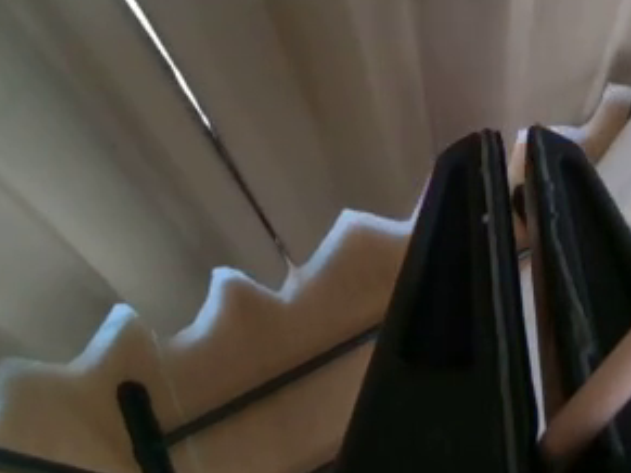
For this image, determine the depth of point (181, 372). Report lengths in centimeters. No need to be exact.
129 centimeters
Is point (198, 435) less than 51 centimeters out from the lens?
no
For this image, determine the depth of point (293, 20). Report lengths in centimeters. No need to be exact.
87 centimeters
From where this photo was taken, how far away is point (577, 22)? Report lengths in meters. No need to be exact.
1.05 meters
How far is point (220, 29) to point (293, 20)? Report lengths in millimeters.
109 millimeters
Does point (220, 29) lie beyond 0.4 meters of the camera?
yes
